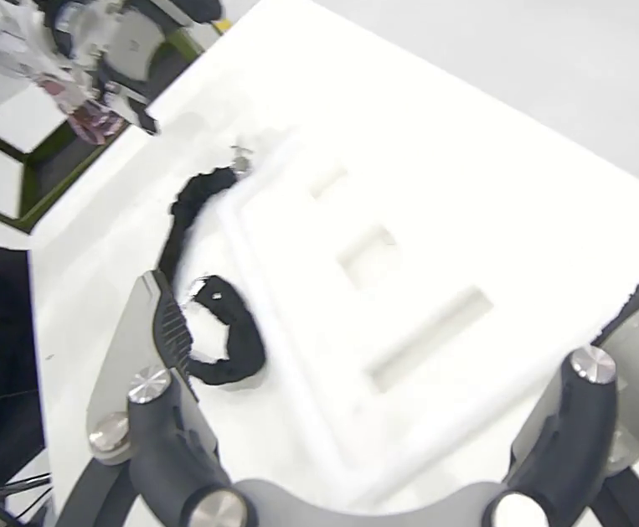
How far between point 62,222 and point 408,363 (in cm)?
63.6

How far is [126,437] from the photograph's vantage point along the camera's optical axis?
0.273 feet

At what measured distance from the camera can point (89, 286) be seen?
57.0 centimetres

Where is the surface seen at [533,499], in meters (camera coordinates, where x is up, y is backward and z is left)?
(-0.035, -0.054, -0.031)

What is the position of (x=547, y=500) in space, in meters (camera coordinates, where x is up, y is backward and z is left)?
(-0.037, -0.056, -0.034)

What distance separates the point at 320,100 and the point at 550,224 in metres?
0.308

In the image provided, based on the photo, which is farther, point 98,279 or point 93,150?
point 93,150

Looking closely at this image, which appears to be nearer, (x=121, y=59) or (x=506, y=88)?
(x=121, y=59)

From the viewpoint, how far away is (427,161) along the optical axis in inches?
12.65

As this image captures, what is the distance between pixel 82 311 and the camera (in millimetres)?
555

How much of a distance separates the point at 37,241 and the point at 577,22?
1435 mm

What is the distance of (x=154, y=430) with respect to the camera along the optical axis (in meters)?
0.077

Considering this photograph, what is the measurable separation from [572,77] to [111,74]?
3.650ft

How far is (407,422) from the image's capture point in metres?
0.247

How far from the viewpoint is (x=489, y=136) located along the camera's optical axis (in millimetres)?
306

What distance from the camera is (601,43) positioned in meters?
0.959

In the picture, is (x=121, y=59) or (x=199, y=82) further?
(x=199, y=82)

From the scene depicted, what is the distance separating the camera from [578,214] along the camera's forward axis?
9.81 inches

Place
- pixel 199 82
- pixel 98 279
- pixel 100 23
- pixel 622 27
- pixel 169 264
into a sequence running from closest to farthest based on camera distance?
pixel 100 23, pixel 169 264, pixel 98 279, pixel 199 82, pixel 622 27

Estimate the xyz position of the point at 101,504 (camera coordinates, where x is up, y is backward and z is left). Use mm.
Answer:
(-44, -78, 40)

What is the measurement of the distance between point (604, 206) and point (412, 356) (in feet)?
0.562

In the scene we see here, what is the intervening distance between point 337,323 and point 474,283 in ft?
0.347

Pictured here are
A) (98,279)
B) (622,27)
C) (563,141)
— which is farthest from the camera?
(622,27)
